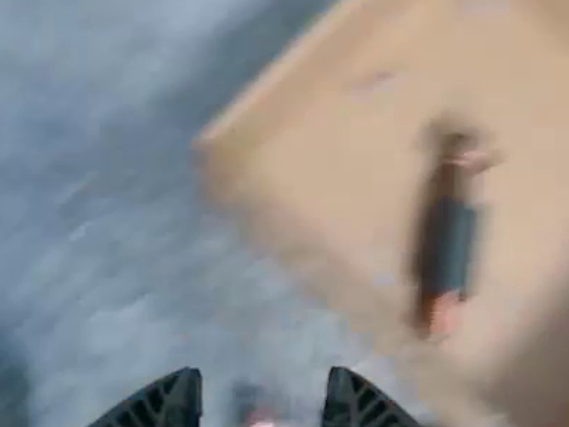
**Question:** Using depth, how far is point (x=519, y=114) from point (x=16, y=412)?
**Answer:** 21.2 centimeters

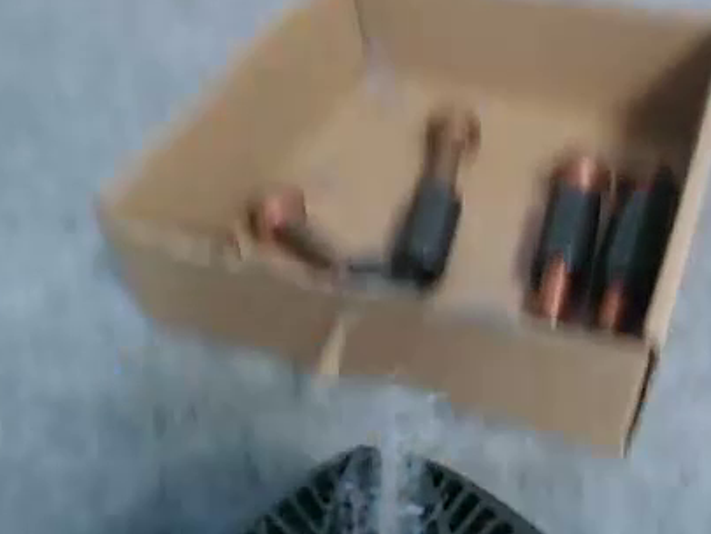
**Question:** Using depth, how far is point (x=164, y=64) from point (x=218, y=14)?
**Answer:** 4.6 centimeters

